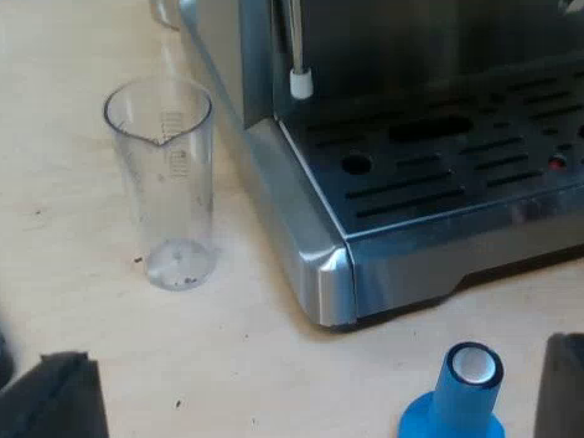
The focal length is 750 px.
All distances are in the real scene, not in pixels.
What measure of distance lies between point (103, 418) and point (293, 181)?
0.327m

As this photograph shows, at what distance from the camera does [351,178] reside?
16.55 inches

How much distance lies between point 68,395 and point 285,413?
11.45 inches

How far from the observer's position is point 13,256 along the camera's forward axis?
0.453 m

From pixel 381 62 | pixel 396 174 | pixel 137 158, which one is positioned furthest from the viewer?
pixel 381 62

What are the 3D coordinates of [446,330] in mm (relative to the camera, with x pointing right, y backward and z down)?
(86, -416, 62)

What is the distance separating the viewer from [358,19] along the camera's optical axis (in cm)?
43.7

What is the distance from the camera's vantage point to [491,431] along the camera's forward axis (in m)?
0.353

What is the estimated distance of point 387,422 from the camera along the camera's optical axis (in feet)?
1.229

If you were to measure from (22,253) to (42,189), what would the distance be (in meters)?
0.057

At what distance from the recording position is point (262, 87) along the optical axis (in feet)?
1.466

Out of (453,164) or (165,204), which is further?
(453,164)

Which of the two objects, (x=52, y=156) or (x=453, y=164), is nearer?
(x=453, y=164)

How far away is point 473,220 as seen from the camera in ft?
1.319

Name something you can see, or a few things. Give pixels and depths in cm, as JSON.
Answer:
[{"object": "brushed-steel espresso machine", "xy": [476, 175], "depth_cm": 42.5}, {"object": "pale wooden table", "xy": [30, 163], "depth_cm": 51.5}]

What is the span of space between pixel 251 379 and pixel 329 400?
0.138ft

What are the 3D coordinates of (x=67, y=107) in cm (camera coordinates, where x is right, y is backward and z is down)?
(-16.5, -56.0, -8.2)

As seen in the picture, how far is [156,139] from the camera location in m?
0.406
